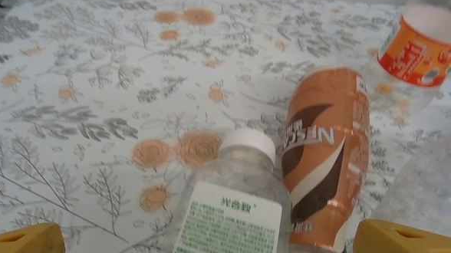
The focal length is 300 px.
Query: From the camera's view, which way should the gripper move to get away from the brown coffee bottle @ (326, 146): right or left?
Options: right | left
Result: left
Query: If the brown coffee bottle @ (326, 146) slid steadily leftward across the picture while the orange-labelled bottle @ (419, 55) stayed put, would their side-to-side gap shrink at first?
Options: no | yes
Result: no
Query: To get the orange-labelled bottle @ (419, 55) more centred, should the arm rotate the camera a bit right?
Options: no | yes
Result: yes
